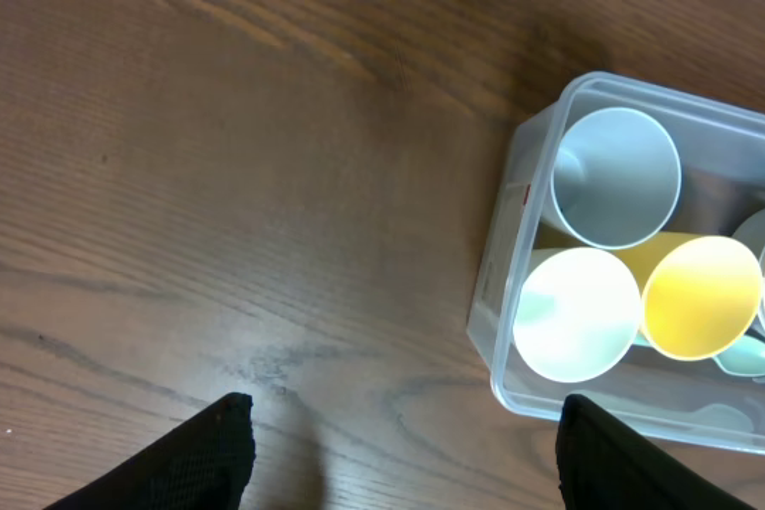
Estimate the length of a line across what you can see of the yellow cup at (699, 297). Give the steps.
Real size ≈ 7.3 cm
Edges: (677, 234), (719, 351)
Apparent size = √((719 - 677)² + (351 - 234)²) = 124 px
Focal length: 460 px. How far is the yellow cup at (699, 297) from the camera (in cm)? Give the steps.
Depth = focal length · real size / apparent size = 460 · 7.3 / 124 = 27.1 cm
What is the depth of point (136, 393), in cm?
31.8
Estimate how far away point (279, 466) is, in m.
0.34
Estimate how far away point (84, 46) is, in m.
0.29
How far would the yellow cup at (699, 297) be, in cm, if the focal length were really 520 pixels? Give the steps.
Depth = focal length · real size / apparent size = 520 · 7.3 / 124 = 30.6 cm
